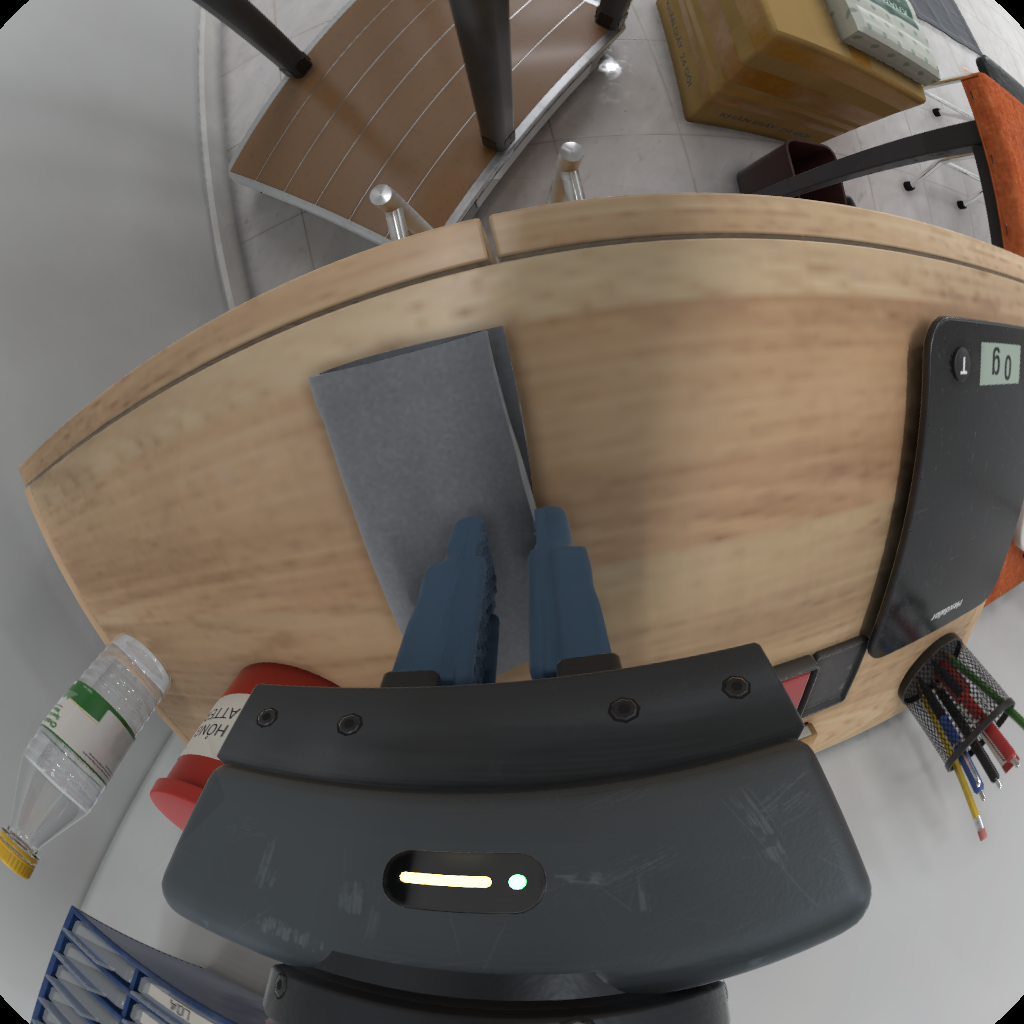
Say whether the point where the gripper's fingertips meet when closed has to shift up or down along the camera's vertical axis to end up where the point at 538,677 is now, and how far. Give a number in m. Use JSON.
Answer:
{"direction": "down", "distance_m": 0.021}

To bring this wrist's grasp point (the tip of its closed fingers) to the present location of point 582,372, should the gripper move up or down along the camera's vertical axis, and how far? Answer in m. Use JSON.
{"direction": "up", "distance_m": 0.065}

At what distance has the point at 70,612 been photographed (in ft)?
1.091

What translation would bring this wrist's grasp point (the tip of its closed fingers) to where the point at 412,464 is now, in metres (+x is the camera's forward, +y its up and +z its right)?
(0.002, 0.030, -0.038)

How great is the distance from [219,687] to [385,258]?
0.303m

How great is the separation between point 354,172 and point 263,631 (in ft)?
2.757

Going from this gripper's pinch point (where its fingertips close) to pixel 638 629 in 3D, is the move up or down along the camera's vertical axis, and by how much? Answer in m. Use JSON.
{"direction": "down", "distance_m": 0.048}

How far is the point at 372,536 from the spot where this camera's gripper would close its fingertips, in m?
0.057

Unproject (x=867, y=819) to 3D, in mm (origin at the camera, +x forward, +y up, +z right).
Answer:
(204, -267, 309)

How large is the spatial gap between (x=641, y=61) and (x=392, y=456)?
3.816ft

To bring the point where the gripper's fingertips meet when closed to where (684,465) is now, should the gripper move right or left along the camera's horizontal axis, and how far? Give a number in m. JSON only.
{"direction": "right", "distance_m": 0.071}

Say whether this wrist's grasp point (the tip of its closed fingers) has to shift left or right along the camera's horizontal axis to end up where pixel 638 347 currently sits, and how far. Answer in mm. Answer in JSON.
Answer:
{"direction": "right", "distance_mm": 47}

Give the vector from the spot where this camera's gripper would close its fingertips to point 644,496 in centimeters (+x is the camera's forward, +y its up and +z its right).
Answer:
(2.0, 1.9, 5.5)

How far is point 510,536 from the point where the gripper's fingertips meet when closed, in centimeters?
1.8

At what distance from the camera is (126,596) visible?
0.212 metres

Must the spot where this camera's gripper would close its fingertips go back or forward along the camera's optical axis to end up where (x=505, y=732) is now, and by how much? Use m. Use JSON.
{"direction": "back", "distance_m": 0.097}

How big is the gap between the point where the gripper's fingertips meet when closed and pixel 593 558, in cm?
5.0

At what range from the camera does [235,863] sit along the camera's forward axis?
34mm

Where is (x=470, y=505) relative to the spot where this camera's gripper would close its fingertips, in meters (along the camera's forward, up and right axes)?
(0.013, 0.015, -0.017)

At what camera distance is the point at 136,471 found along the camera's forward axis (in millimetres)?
171
